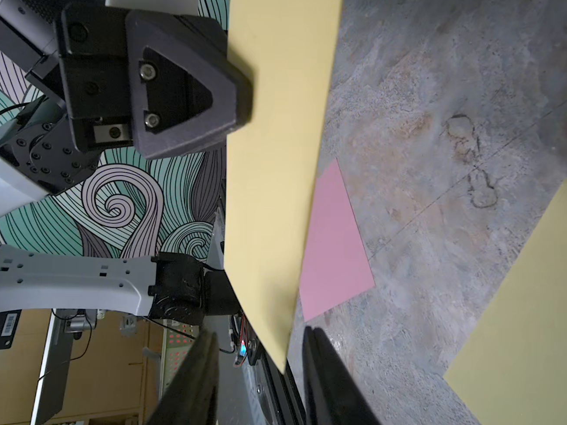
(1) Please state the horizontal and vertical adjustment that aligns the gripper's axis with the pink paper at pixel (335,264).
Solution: 0.071 metres right / 0.092 metres down
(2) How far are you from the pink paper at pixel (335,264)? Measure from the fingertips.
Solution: About 0.185 metres
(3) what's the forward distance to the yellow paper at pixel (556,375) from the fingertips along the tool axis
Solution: About 0.013 metres
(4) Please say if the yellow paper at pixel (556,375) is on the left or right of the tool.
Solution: Right
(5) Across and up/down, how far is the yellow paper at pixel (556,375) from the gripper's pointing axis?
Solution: 0.123 metres right / 0.032 metres down
